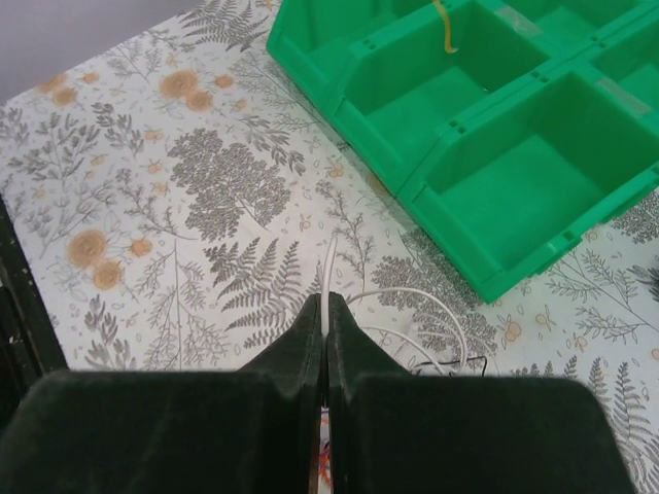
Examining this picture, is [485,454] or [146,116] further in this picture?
[146,116]

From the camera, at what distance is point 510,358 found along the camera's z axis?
0.321 meters

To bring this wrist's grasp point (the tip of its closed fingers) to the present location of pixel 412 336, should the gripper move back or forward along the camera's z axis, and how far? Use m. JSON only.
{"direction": "forward", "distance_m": 0.186}

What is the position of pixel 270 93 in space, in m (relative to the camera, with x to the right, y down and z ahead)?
(-0.068, -0.181, 0.460)

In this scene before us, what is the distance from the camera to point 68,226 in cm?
40.5

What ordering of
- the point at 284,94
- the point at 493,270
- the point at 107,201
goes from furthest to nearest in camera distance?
the point at 284,94
the point at 107,201
the point at 493,270

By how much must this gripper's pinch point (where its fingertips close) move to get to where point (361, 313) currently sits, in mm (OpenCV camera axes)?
(29, 34, 197)

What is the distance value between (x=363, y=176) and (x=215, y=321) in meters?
0.197

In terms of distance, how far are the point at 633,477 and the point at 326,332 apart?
31.2 centimetres

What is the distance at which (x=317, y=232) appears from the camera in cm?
38.1

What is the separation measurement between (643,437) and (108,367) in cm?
42.2

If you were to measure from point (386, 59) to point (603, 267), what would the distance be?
27.0 centimetres

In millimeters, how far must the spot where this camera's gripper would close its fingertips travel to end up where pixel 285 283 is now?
217

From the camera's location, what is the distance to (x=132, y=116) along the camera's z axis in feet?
1.516

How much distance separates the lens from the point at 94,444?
31 millimetres

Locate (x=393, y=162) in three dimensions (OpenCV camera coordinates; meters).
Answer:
(0.056, -0.078, 0.354)

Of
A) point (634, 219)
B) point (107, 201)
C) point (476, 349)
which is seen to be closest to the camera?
point (476, 349)

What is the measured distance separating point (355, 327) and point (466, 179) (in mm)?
318

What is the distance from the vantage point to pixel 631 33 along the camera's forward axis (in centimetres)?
35.4

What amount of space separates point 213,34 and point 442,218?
390 millimetres

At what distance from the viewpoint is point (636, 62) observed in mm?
413

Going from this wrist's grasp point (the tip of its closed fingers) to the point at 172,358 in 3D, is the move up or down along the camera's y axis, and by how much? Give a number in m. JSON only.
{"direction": "down", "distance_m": 0.072}

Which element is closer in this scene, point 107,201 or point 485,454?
point 485,454

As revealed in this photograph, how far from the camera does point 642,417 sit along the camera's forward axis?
0.298m

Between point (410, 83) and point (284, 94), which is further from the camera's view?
point (284, 94)

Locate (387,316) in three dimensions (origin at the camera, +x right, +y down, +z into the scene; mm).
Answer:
(49, 55, 343)

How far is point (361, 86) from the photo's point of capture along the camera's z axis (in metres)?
0.390
